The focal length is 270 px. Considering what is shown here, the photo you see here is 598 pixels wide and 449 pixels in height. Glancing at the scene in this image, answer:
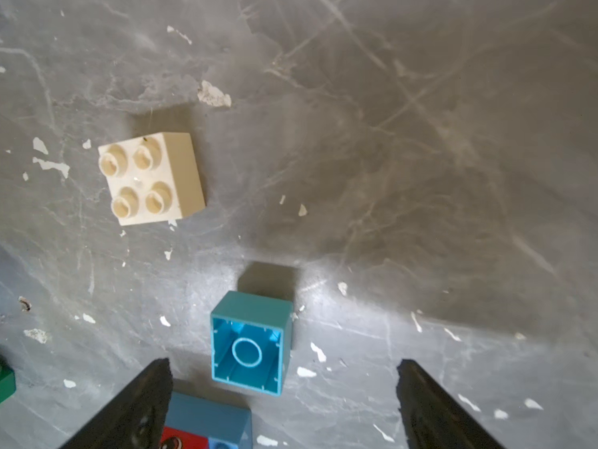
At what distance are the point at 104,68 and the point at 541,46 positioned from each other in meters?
0.17

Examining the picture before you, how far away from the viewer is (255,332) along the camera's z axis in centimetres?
11.6

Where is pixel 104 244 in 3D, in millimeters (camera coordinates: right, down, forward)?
(-108, 11, 141)

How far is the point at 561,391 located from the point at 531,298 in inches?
1.68

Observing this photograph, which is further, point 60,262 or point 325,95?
point 60,262

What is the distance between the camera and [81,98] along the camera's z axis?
0.12 m

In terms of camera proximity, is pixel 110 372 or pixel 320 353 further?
pixel 110 372

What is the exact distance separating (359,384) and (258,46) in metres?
0.15

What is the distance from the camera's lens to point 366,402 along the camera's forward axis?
0.14 m

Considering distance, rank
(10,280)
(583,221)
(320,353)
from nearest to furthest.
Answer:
1. (583,221)
2. (320,353)
3. (10,280)

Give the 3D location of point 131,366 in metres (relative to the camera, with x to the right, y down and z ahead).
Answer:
(-0.104, 0.082, 0.161)

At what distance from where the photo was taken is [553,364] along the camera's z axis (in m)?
0.12

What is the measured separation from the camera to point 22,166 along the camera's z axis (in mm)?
136

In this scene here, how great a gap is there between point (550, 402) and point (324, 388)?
95 millimetres

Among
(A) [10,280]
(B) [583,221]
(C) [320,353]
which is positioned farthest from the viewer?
(A) [10,280]

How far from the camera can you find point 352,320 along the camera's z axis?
129mm

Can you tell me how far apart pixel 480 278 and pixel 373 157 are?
6.3cm

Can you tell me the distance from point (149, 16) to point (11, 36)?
0.253ft

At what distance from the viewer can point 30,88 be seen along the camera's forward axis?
0.407ft

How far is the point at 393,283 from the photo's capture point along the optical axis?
12.1cm

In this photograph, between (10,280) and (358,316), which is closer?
(358,316)

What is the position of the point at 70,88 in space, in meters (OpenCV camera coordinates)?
(-0.111, -0.061, 0.121)

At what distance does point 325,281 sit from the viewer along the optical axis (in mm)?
126
